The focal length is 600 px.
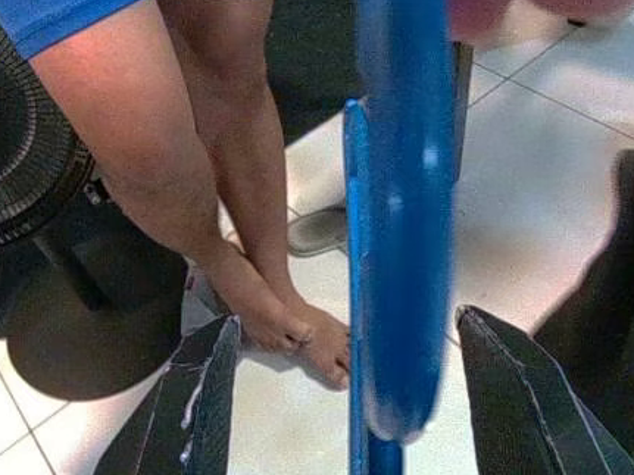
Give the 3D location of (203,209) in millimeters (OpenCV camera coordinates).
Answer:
(-116, -29, 615)

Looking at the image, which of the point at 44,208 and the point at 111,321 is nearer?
the point at 44,208

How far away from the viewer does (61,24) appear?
0.430 m

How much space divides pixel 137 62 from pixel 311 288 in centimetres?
56.0

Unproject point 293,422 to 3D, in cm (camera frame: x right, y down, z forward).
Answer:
(-3.2, 25.6, 82.7)

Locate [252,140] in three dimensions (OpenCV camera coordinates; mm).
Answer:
(-78, -117, 721)

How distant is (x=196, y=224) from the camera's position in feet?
2.052

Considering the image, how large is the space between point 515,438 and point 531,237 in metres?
0.942

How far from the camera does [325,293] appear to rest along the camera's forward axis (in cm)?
95.0

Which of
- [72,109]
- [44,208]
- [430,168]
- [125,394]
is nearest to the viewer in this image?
[430,168]

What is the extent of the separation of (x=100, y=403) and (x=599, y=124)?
3.242 ft

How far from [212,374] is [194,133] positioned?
463 millimetres

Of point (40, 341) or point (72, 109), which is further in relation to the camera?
point (40, 341)

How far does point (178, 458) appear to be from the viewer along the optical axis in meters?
0.075

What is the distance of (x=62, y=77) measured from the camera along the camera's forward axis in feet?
1.462

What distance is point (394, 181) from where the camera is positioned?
0.070 metres

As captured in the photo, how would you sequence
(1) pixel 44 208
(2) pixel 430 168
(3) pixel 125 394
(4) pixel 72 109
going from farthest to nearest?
1. (3) pixel 125 394
2. (1) pixel 44 208
3. (4) pixel 72 109
4. (2) pixel 430 168

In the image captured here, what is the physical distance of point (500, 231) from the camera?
0.985 m

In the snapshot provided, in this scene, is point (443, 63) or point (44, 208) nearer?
point (443, 63)

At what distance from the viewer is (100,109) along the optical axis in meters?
0.453

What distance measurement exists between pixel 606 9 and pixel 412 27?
3.1 cm

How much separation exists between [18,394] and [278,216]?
484 millimetres

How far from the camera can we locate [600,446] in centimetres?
7.4
